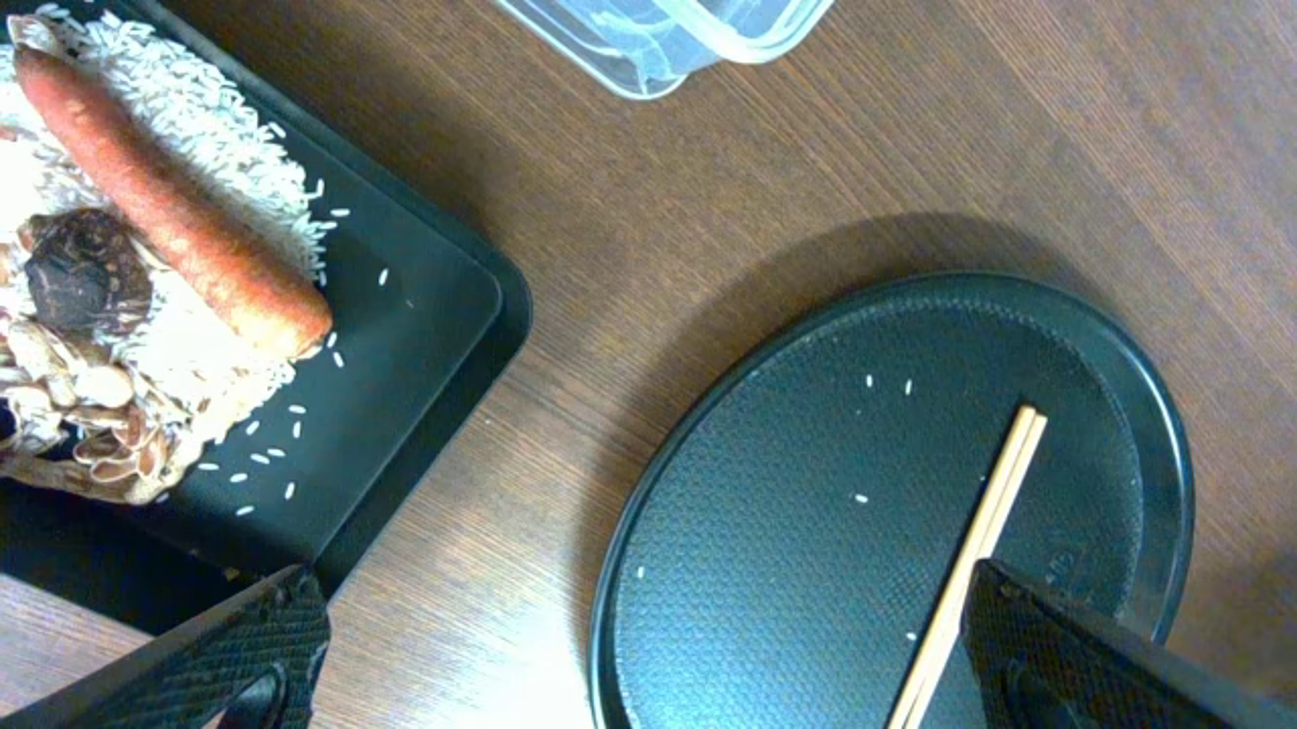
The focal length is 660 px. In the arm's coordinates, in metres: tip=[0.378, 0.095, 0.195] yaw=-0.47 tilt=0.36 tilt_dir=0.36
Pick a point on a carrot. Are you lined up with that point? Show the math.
Carrot: at (258, 294)
Spot straight below the gripper: (533, 356)
Error right in the picture ≈ -0.097 m
Error up in the picture ≈ 0.032 m
Picture right, in the arm's axes = (cos(yaw), sin(yaw)) = (cos(-0.47), sin(-0.47)) = (0.892, -0.453)
Picture up, in the arm's axes = (-sin(yaw), cos(yaw)) = (0.453, 0.892)
Move = error right × picture right + error up × picture up = -0.097 × (0.892, -0.453) + 0.032 × (0.453, 0.892) = (-0.072, 0.072) m
Target = tip + move = (0.378, 0.095) + (-0.072, 0.072) = (0.306, 0.167) m
Length of the move = √((-0.072)² + 0.072²) = 0.102 m
Lined up (within 0.02 m)? 0.102 ≥ 0.02, so no
